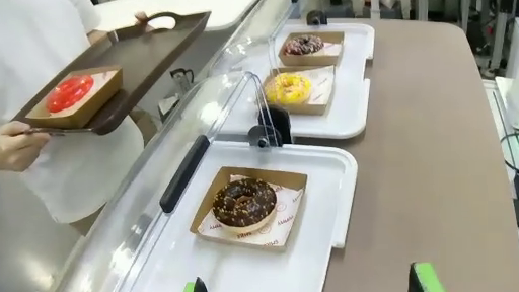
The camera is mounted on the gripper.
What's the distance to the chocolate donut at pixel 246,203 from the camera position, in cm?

52.0 cm

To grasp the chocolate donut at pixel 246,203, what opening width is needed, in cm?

9.0 cm

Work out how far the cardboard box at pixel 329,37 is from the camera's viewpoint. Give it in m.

0.879 m

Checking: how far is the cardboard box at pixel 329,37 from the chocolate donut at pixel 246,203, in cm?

55.7 cm

